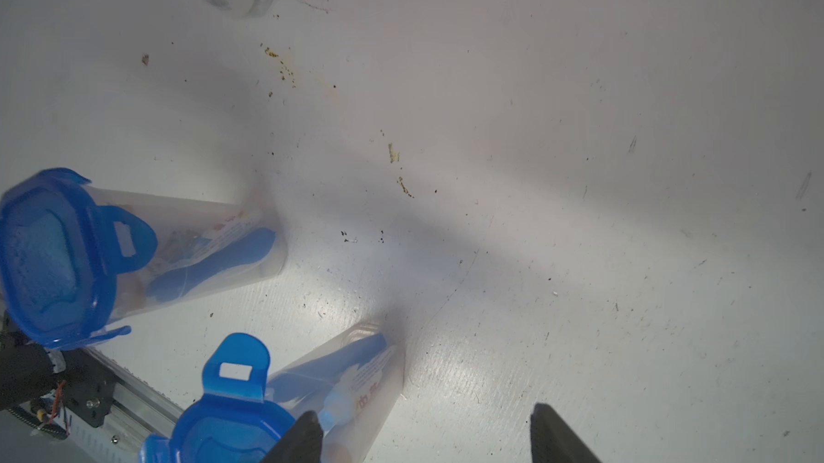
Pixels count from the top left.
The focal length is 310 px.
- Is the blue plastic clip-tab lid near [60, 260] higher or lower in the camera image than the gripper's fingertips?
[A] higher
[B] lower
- [A] higher
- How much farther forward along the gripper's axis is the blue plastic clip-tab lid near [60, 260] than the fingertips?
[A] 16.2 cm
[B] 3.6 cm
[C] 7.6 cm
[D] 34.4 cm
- [C] 7.6 cm
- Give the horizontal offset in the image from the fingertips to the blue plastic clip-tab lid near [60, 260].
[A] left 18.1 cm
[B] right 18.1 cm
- [A] left 18.1 cm
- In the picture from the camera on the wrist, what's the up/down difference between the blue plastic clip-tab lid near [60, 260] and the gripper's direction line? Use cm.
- Up 1.4 cm
